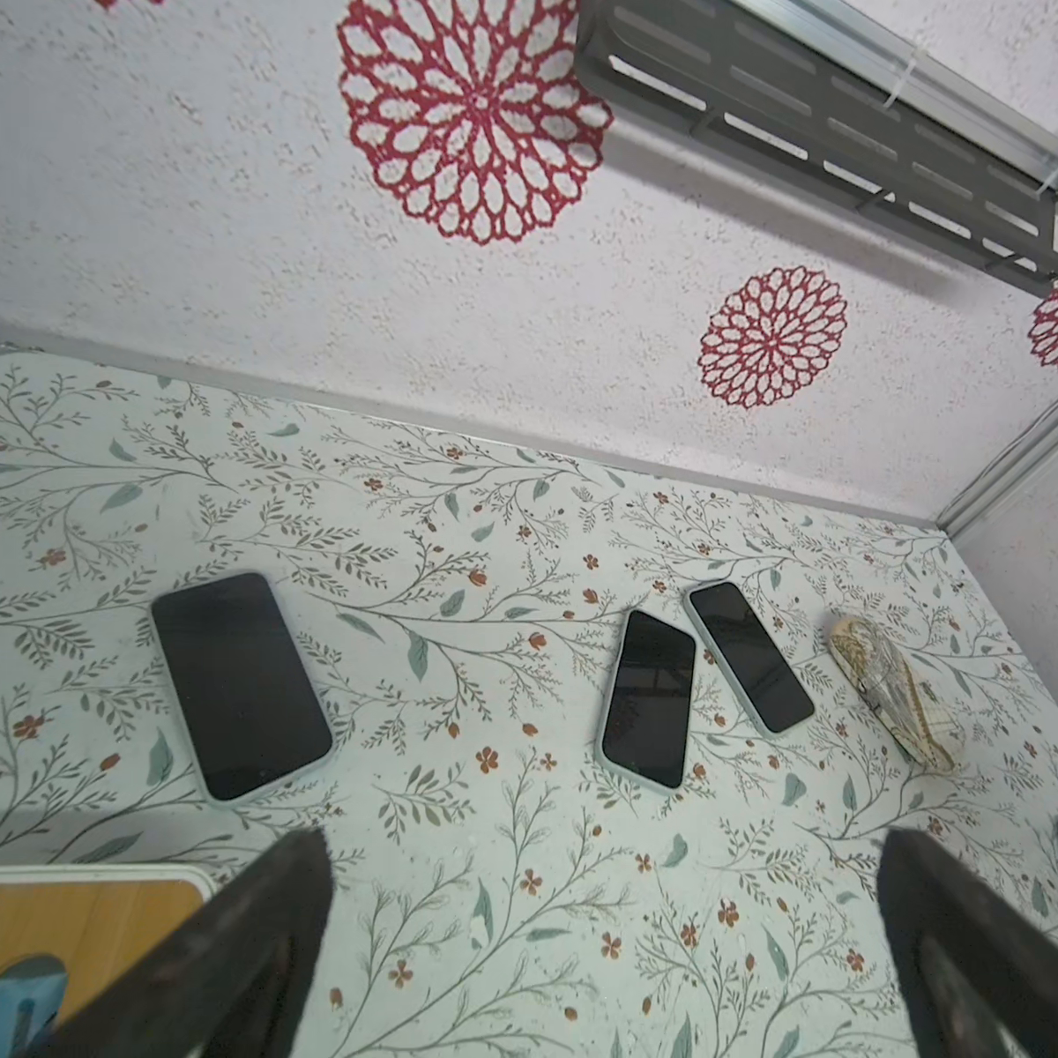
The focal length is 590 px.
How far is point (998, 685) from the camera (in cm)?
67.3
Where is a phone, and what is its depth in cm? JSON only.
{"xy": [251, 711], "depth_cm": 36.6}
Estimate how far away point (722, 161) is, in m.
0.525
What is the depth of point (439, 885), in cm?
35.5
